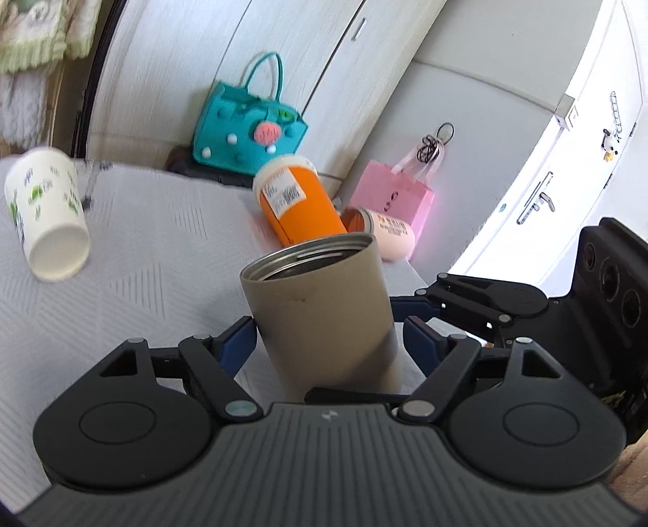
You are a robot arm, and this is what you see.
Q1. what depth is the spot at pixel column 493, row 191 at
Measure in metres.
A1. 0.794 metres

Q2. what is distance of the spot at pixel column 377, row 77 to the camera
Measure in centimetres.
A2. 103.2 centimetres

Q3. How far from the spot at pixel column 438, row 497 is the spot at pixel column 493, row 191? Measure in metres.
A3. 0.925 metres

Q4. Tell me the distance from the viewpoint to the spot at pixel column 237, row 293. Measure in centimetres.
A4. 23.7 centimetres

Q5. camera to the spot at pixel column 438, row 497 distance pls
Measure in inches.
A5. 1.3 inches

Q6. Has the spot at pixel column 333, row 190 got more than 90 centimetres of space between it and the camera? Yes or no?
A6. yes

